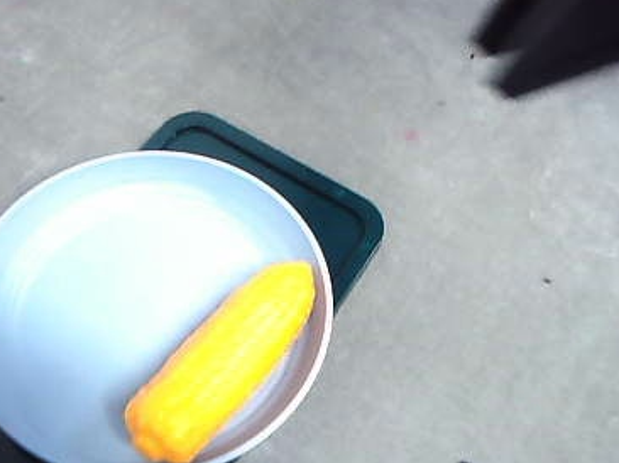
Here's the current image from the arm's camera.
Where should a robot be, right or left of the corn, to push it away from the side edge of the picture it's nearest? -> left
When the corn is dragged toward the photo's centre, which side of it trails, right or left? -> left
